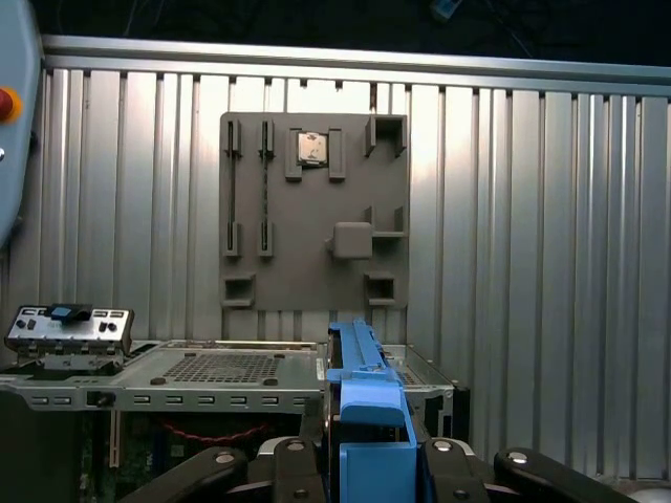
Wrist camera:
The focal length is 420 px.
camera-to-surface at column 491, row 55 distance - 132.4 cm
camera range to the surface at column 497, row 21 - 132.2 cm
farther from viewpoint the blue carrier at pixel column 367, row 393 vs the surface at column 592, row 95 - the surface at column 592, row 95
